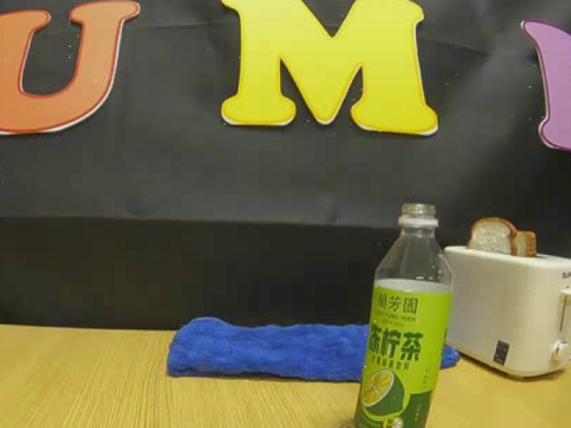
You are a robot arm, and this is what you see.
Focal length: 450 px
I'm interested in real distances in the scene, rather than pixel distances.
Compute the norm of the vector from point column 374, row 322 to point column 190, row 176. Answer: 41.4 cm
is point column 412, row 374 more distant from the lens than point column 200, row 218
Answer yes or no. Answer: no
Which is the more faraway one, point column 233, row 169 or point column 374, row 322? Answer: point column 233, row 169
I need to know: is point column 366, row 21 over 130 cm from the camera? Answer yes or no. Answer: no
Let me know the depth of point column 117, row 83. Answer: 63.9 cm
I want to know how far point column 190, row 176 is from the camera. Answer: 63.4 cm
